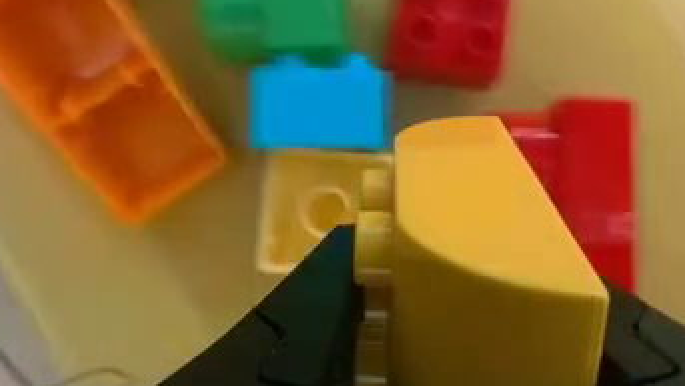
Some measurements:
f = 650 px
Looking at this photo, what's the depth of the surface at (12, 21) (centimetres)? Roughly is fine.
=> 15 cm
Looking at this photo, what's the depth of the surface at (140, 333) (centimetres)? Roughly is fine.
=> 19 cm
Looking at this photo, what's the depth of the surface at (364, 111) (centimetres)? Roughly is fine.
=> 16 cm
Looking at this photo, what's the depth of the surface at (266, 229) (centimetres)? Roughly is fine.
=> 16 cm
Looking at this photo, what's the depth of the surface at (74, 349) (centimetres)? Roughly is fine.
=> 19 cm
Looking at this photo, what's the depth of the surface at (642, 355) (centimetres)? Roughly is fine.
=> 7 cm
